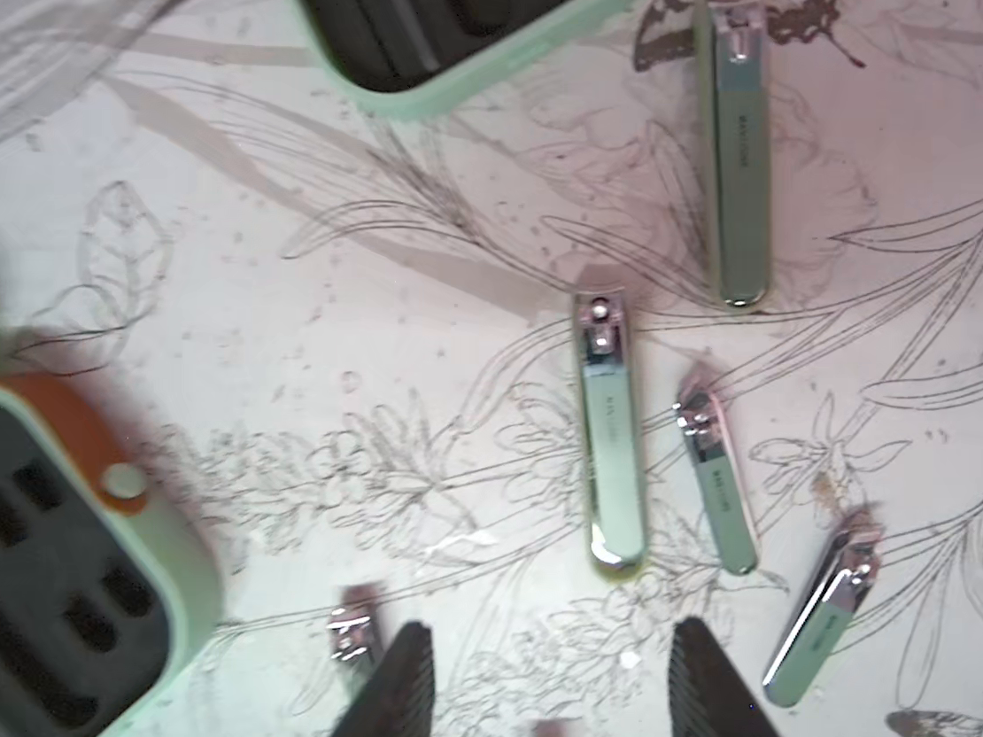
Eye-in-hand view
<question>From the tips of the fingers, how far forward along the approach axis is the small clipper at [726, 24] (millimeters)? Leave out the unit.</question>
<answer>116</answer>
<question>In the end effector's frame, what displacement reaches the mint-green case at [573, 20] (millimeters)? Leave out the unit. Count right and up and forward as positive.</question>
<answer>[5, 82, 118]</answer>
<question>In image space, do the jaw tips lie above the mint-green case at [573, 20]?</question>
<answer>no</answer>
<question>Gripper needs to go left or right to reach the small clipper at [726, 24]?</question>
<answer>right</answer>
